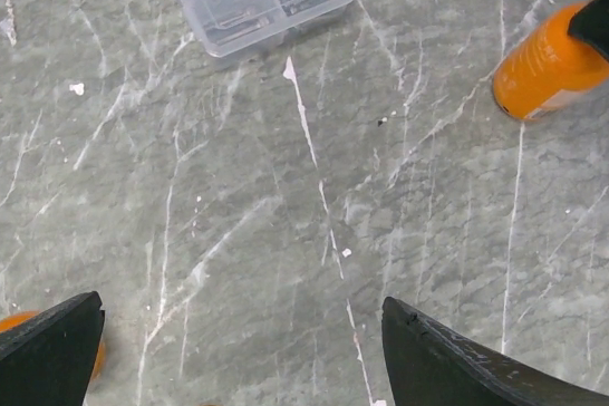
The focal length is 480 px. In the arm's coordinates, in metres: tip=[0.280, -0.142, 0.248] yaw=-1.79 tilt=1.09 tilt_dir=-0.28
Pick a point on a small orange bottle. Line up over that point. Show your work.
Small orange bottle: pixel (552, 68)
Where the gripper would land: (219, 329)
Offset right in the picture ≈ 0.240 m
Offset up in the picture ≈ 0.194 m
Picture right, in the arm's axes = (cos(yaw), sin(yaw)) = (cos(-1.79), sin(-1.79)) = (-0.217, -0.976)
Picture up, in the arm's axes = (-sin(yaw), cos(yaw)) = (0.976, -0.217)
Move = offset right × picture right + offset up × picture up = 0.240 × (-0.217, -0.976) + 0.194 × (0.976, -0.217) = (0.137, -0.276) m
Target = tip + move = (0.280, -0.142) + (0.137, -0.276) = (0.417, -0.418) m
Distance to move = √(0.137² + (-0.276)²) = 0.308 m
Lined up already (within 0.02 m)? 0.308 ≥ 0.02, so no
